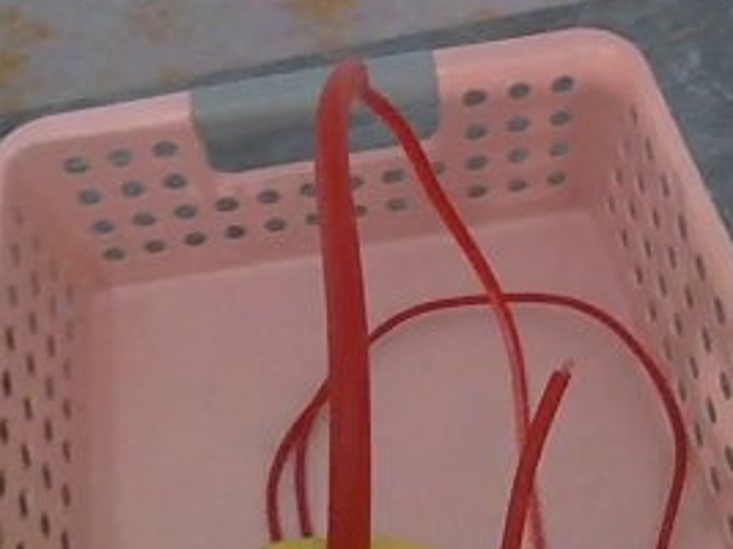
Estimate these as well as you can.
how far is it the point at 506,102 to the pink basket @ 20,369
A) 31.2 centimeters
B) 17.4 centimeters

B

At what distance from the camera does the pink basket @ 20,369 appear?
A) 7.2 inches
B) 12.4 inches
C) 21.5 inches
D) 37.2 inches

B

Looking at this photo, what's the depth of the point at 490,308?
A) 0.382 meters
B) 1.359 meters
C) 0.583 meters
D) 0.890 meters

A

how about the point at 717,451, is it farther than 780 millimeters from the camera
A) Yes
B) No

B

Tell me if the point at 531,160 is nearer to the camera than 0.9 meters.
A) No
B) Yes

B

